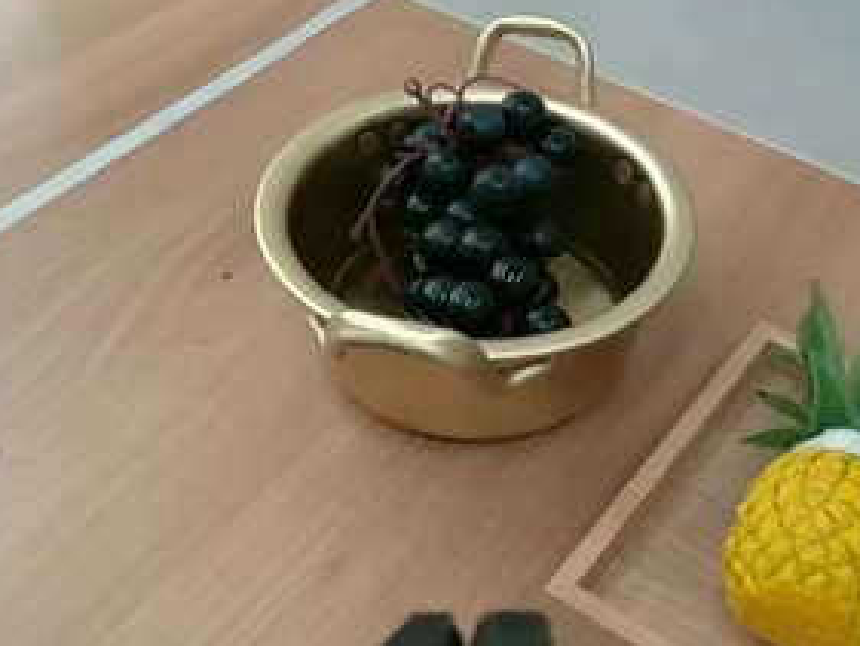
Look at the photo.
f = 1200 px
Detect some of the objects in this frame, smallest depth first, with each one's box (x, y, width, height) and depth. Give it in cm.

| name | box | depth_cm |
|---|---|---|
| black grape bunch | [355, 80, 223, 260] | 47.0 |
| gold metal pot | [257, 15, 438, 426] | 48.7 |

